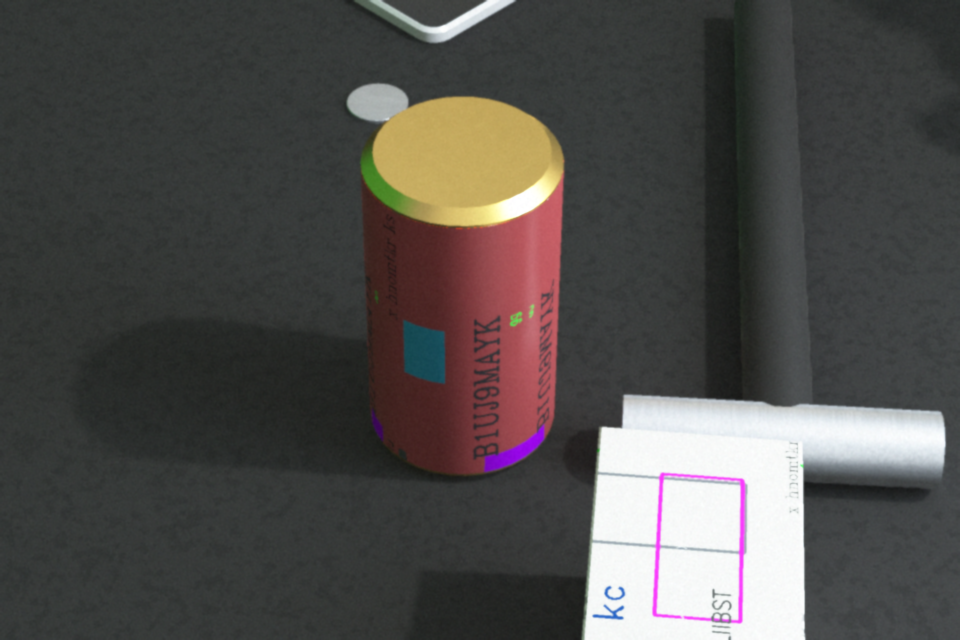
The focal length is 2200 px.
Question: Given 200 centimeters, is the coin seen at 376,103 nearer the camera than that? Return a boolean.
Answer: true

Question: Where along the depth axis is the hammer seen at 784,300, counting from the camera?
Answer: 80.5 centimeters

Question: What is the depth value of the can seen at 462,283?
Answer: 70.8 centimeters

